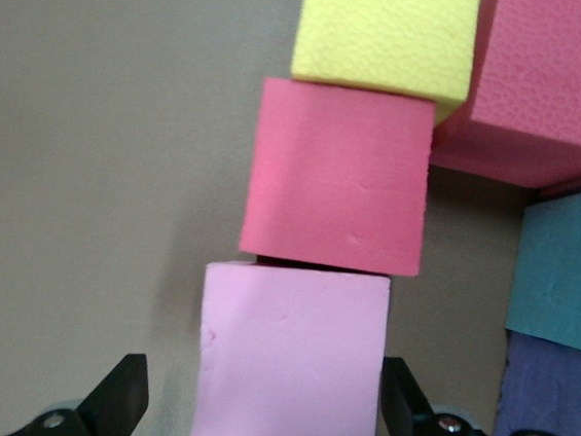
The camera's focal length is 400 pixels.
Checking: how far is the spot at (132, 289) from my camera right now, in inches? Approximately 7.3 inches
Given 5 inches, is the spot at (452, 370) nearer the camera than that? No
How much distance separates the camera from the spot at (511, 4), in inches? Approximately 5.4 inches
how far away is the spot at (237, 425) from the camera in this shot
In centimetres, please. Approximately 12.2 centimetres
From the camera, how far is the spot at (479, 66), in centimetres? Approximately 13.6 centimetres
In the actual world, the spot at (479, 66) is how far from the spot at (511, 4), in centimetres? Approximately 2.4 centimetres
